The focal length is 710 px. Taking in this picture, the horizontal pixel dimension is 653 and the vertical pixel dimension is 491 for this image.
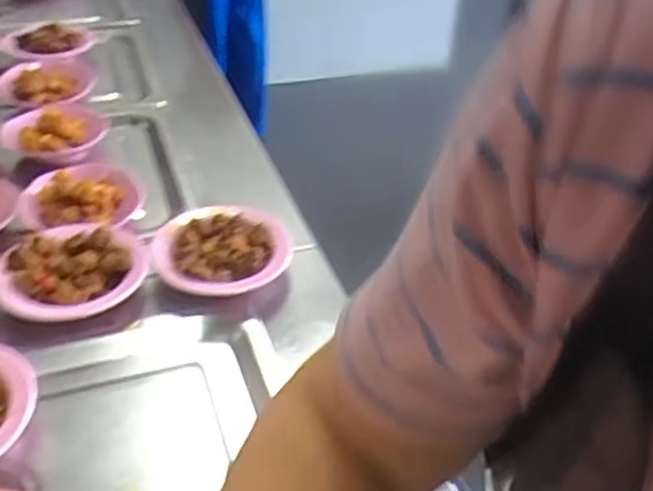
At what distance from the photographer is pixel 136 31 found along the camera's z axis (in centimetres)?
116.8

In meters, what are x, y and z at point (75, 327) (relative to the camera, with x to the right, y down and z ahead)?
(-0.236, 0.077, 0.671)

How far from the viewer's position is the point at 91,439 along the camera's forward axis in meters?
0.599

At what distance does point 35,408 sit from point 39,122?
400 mm

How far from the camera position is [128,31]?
114.7cm

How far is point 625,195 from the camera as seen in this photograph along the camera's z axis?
0.631 ft

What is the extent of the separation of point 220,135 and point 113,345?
42.3 cm

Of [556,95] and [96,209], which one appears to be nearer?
[556,95]

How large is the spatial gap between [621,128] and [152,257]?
0.564 m

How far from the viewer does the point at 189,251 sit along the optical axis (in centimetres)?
71.9

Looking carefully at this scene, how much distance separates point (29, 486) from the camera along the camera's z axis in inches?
21.88

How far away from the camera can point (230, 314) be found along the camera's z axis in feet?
2.315

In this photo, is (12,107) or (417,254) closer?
(417,254)

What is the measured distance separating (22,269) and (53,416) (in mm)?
151

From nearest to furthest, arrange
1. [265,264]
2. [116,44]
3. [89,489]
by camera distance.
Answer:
[89,489] < [265,264] < [116,44]

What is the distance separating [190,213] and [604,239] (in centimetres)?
60.8

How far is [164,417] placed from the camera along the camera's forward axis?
62.5 centimetres

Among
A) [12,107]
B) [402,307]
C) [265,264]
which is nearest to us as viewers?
[402,307]

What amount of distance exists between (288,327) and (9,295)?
27.2 cm

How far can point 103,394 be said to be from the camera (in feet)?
2.076

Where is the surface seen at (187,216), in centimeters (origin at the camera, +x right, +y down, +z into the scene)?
(-15.0, -3.2, 76.3)

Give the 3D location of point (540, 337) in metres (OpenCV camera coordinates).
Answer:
(0.069, 0.029, 0.229)

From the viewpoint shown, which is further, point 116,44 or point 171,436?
point 116,44
